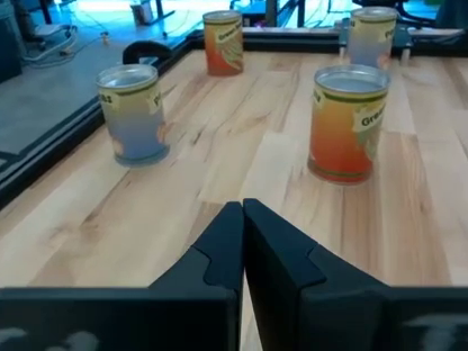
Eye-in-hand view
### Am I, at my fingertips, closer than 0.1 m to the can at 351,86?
No.

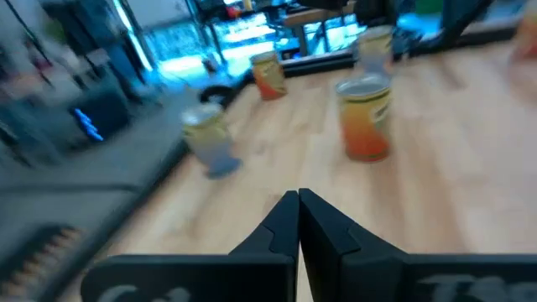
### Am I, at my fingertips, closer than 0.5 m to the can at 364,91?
Yes.

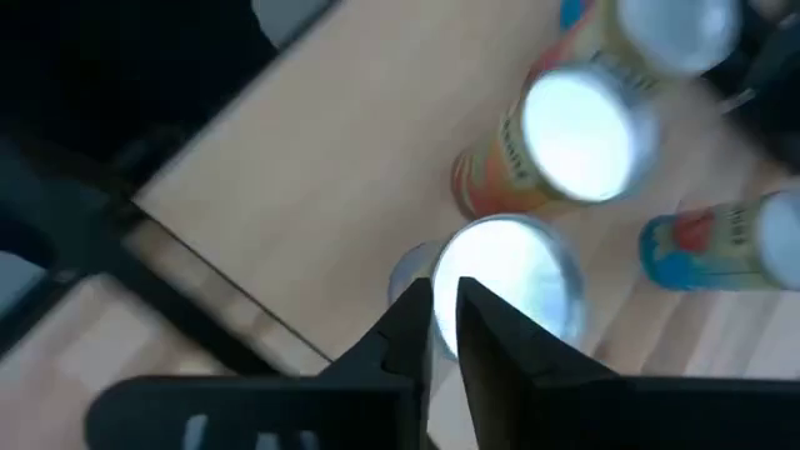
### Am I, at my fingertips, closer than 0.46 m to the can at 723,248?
Yes.

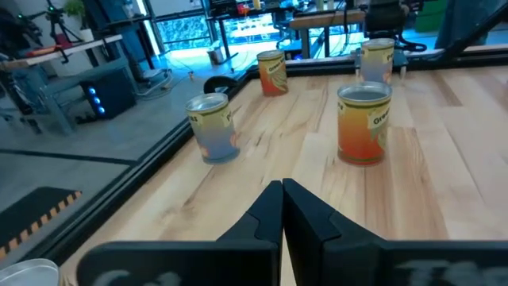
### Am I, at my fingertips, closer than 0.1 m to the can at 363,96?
No.

